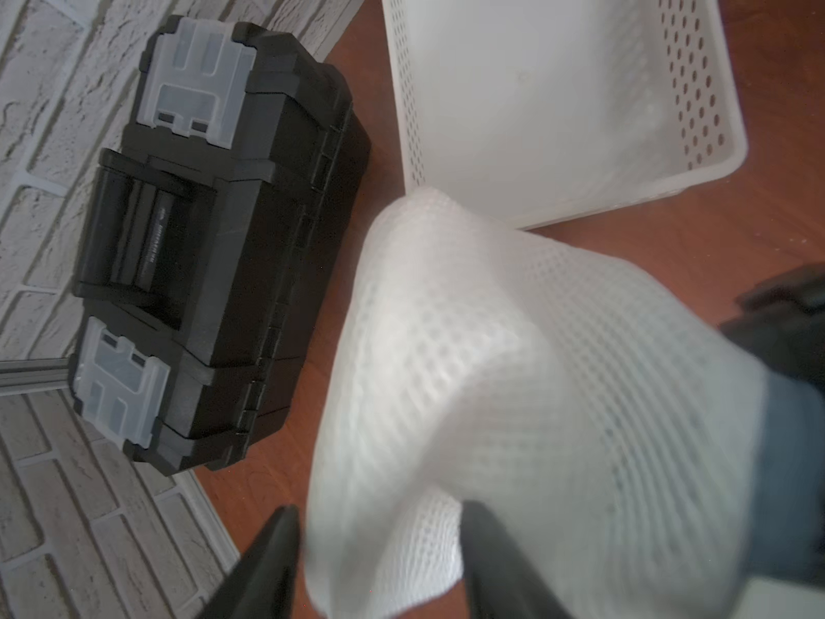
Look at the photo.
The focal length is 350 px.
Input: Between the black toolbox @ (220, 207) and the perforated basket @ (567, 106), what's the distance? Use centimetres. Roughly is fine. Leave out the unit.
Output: 37
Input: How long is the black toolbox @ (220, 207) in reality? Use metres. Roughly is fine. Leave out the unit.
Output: 0.41
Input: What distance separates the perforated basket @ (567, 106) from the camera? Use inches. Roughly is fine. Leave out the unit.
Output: 15
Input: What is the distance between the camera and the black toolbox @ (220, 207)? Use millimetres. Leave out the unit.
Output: 330
